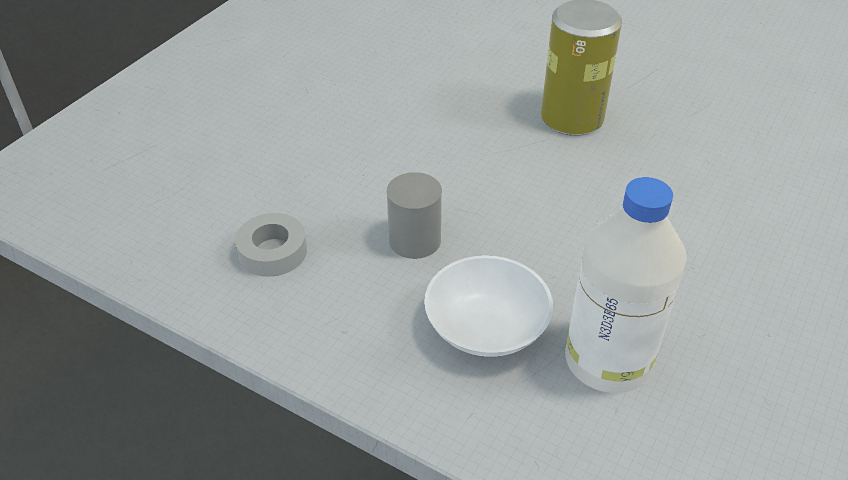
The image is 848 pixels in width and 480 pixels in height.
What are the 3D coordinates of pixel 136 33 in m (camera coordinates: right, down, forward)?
(-0.909, -0.653, 2.667)

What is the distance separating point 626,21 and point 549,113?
0.246 meters

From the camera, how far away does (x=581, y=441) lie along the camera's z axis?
610 millimetres

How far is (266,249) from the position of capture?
72.3cm

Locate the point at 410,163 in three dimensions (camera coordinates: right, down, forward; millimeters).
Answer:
(-13, -76, 835)

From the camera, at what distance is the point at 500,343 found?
2.194ft

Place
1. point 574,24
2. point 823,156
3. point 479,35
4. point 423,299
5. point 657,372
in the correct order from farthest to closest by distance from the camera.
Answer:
point 479,35 > point 823,156 > point 574,24 > point 423,299 > point 657,372

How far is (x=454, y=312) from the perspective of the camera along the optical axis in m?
0.691

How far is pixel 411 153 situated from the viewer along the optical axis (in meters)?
0.846

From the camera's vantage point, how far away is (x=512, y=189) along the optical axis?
80.7 cm

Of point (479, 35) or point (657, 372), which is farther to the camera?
point (479, 35)

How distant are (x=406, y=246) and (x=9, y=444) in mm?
1232

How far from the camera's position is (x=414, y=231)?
718 mm

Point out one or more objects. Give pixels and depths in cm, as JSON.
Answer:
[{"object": "bowl", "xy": [488, 305], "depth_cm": 69.7}]

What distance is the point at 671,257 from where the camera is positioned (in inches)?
21.93

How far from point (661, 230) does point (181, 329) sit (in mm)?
385

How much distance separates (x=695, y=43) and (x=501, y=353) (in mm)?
543

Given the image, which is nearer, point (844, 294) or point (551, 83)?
point (844, 294)
